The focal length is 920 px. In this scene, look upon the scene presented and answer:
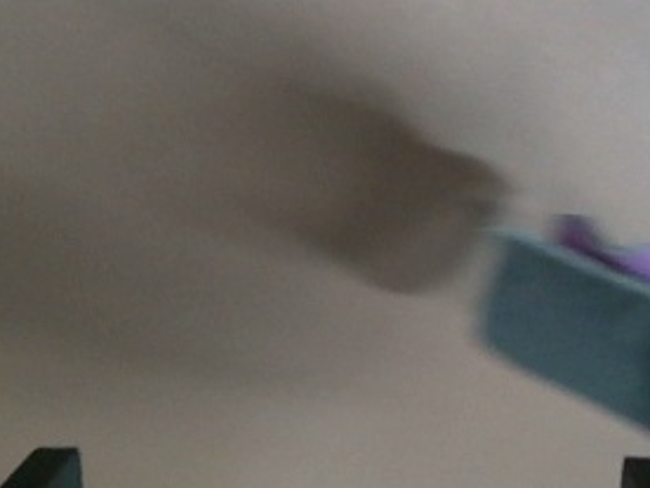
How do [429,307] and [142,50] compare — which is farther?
[429,307]

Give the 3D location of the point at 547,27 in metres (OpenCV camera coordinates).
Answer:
(0.142, -0.138, 0.563)

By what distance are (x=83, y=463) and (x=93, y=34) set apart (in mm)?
271

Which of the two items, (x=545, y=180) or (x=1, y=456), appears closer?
(x=1, y=456)

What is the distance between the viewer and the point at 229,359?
58.7 centimetres

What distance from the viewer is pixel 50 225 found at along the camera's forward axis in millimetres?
479

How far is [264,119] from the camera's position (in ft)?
1.648

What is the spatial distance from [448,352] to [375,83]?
9.68 inches

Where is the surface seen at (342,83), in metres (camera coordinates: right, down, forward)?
(0.011, -0.091, 0.513)

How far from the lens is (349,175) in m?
0.550

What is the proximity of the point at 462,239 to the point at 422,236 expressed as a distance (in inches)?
1.44

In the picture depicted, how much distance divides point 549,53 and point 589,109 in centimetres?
6.8

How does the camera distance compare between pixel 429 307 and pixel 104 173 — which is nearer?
pixel 104 173

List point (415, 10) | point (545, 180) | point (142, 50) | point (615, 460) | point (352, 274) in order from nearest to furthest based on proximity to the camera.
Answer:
point (142, 50)
point (415, 10)
point (352, 274)
point (545, 180)
point (615, 460)

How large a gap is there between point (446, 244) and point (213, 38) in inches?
9.33

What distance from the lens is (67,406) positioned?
21.53 inches

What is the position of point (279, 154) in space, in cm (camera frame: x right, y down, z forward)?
(-2.5, -5.1, 51.9)

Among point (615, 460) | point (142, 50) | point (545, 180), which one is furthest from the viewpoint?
point (615, 460)

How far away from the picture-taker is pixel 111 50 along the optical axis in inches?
17.41

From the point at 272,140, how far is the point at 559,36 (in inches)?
8.05

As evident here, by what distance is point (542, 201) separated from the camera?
647 mm

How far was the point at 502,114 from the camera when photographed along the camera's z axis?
583 millimetres

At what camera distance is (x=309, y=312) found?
23.53 inches
